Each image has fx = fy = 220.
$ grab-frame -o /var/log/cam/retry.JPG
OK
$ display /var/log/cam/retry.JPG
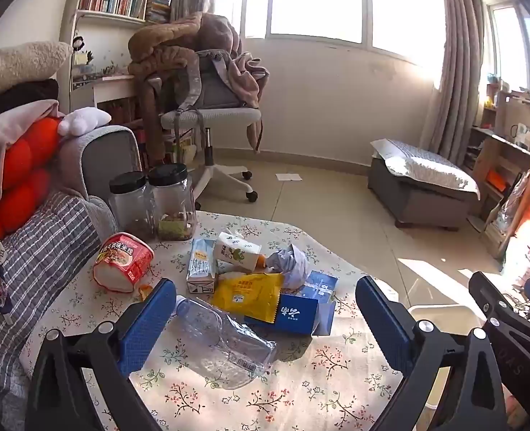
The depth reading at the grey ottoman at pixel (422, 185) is 93.0 cm.
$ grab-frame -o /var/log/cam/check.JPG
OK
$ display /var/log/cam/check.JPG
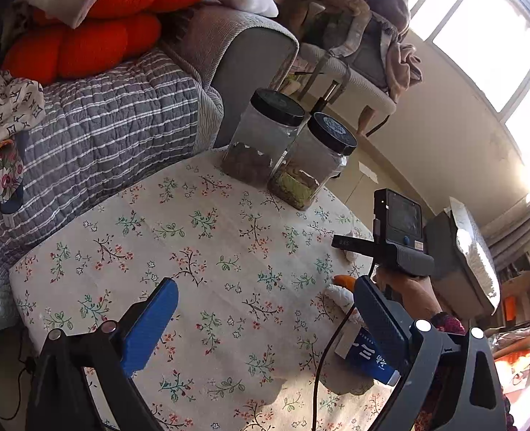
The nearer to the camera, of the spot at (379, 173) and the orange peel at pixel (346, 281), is the orange peel at pixel (346, 281).
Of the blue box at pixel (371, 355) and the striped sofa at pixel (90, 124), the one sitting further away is the blue box.
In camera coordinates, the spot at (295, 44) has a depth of 36.0 cm.
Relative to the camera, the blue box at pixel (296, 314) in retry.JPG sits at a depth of 29.3 cm.
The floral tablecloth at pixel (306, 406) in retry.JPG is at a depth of 20.4 cm.
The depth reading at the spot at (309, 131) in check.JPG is 33.7 cm.
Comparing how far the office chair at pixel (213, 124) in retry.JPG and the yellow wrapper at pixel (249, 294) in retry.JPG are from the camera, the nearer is the yellow wrapper.
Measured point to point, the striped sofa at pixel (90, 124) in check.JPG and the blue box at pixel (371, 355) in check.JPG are 48.6 cm apart.
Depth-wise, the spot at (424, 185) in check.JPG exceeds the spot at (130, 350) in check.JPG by 136.8 cm.
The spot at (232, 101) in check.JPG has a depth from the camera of 40.0 cm.
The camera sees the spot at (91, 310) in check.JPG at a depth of 18.1 cm.
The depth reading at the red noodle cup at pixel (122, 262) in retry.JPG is 32.9 cm.
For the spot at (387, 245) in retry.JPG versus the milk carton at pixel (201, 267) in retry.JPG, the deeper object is the spot at (387, 245) in retry.JPG.
